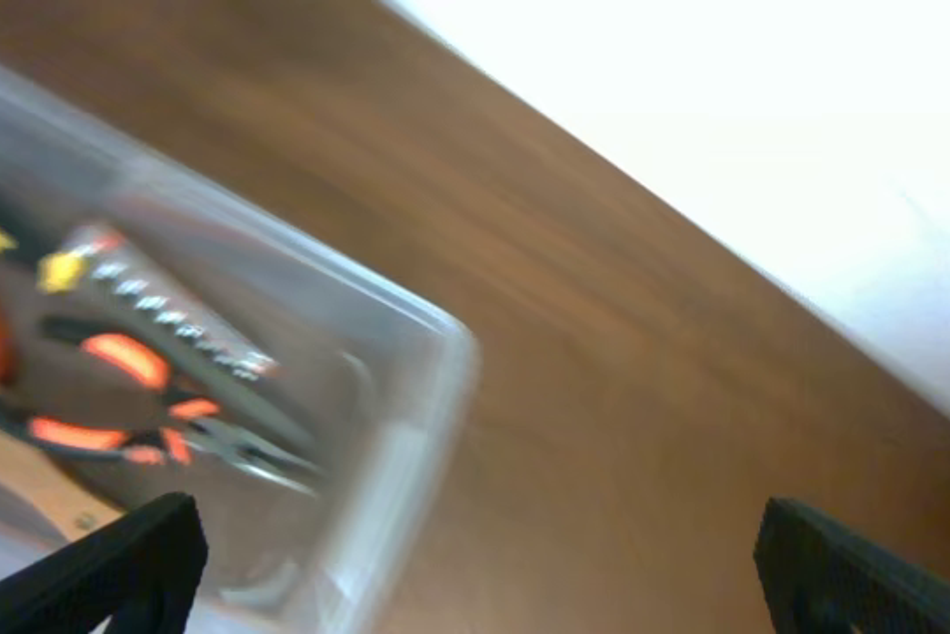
how far do the fingers have to go forward to get to the pliers at column 85, row 434
(1) 166 mm
(2) 85 mm
(3) 43 mm
(4) 22 mm
1
Determine whether the pliers at column 85, row 434 is positioned to the right of the gripper in the frame.
(1) No
(2) Yes
1
